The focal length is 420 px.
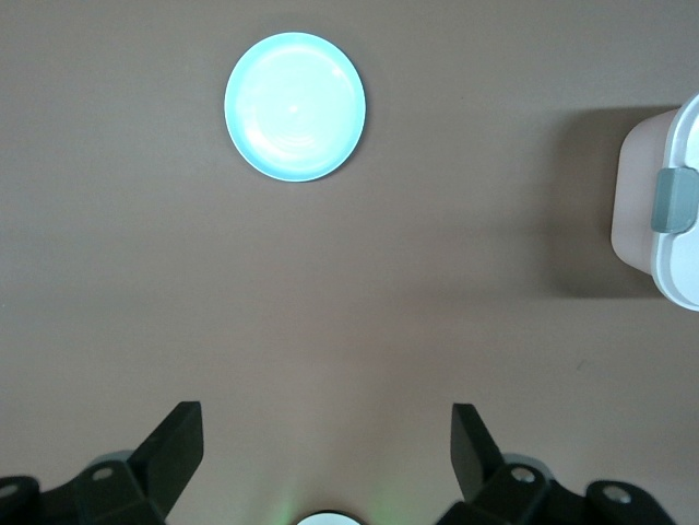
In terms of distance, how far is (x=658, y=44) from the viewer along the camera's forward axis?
1.736 ft

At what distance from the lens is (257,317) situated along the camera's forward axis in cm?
63.2

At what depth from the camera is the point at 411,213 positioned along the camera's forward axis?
23.20 inches

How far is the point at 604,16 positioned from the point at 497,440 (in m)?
0.603

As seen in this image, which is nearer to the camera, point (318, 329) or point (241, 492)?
point (318, 329)

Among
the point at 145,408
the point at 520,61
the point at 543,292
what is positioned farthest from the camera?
the point at 145,408

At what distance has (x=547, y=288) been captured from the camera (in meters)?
0.601

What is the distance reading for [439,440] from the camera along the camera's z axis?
660 millimetres

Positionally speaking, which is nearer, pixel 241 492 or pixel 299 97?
pixel 299 97

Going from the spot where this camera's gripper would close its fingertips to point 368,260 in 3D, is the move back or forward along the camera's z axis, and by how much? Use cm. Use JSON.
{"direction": "forward", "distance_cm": 44.2}

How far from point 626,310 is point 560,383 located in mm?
141

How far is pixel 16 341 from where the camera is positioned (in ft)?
2.169

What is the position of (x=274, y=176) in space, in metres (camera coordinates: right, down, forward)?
(-0.106, -0.122, 0.572)

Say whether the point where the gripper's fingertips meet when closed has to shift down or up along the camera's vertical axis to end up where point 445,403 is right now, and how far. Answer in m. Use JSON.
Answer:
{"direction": "down", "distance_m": 0.145}

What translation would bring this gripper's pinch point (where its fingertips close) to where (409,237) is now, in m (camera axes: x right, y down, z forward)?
(0.089, -0.103, 0.432)

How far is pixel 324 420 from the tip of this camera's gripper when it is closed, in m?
0.530

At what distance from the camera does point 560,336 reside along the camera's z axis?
2.019ft

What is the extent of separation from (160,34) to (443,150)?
40.8cm

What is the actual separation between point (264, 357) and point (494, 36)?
545 mm

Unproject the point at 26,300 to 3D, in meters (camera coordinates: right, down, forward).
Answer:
(-0.502, 0.051, 0.645)

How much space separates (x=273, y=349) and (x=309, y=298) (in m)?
0.099

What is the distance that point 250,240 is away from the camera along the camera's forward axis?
1.995 feet

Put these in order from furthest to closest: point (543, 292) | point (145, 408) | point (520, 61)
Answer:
point (145, 408) → point (543, 292) → point (520, 61)

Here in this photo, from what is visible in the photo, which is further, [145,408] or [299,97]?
[145,408]

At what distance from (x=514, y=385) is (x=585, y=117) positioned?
1.274 feet

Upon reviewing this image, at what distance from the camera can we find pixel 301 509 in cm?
69.9

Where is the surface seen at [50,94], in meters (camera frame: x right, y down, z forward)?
(-0.417, -0.238, 0.580)
